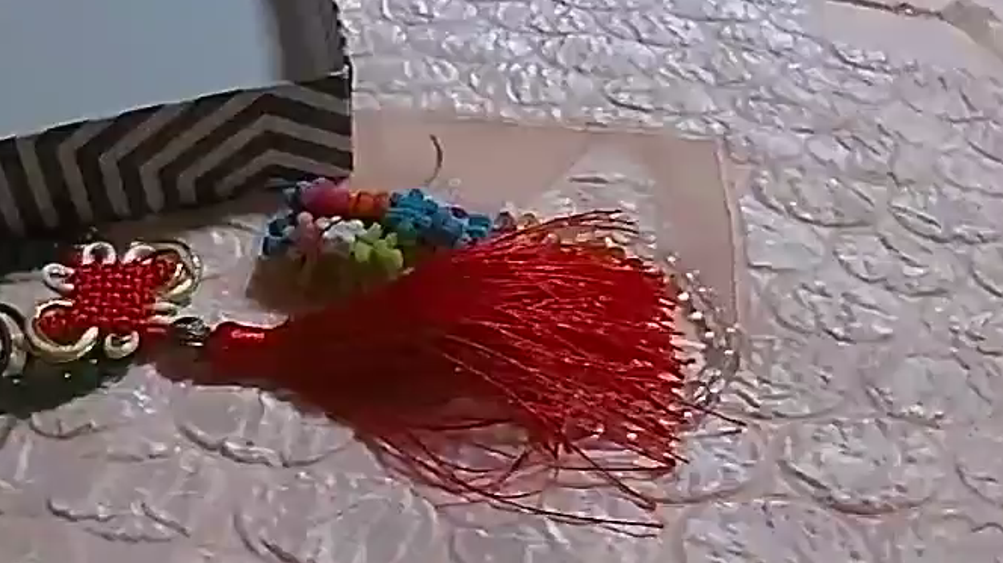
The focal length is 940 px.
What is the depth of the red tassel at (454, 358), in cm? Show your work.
True span: about 6.1 cm
Edge pixels: (422, 261), (502, 503)
Span in pixels = sqrt((502 - 422)^2 + (503 - 261)^2) = 255 px
Depth = focal length * true span / span in pixels = 940 * 6.1 / 255 = 22.5 cm
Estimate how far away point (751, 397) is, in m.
0.22
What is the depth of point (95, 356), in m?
0.23
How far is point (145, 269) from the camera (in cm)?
23.4
